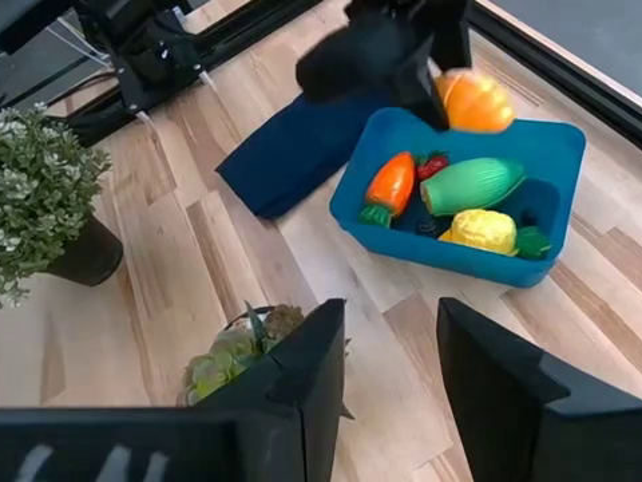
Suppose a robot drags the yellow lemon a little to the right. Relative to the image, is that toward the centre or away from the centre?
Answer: away from the centre
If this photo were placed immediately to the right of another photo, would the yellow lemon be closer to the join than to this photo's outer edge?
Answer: no
